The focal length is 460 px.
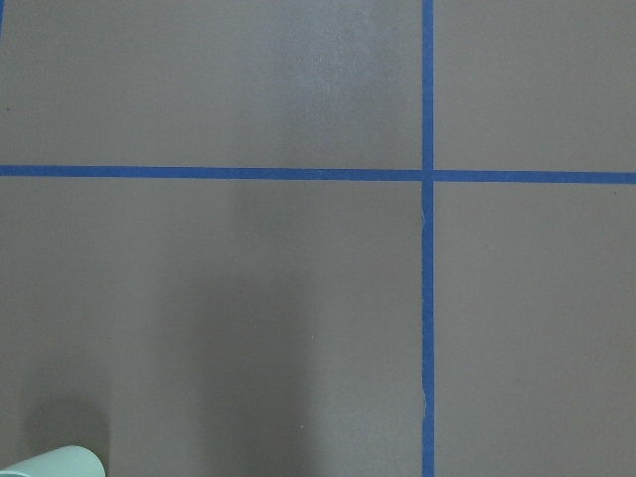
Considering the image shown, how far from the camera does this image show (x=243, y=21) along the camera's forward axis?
421 millimetres

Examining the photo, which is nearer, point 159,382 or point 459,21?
point 159,382

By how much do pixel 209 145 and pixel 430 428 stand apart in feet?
1.02

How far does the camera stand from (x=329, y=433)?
0.38 meters

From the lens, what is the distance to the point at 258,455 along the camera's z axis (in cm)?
38.3

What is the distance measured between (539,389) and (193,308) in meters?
0.30

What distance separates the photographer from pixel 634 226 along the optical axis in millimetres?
396

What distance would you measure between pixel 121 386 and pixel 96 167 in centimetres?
19.3

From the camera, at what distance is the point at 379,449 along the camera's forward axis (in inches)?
15.02

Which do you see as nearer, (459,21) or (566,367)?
(566,367)

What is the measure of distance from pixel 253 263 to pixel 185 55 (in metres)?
0.20

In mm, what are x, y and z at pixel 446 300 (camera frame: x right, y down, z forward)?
(110, 55, 393)

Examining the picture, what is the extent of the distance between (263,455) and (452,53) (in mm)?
388

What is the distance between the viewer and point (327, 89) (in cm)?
41.3

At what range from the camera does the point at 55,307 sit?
1.309 feet

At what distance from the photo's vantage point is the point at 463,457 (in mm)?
379

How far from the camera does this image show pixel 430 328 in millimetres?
391

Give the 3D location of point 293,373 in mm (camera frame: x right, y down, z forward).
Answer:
(-21, 116, 389)

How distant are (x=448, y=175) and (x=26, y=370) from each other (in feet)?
1.32

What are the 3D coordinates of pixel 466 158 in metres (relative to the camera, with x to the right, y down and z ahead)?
(0.131, -0.069, 0.404)
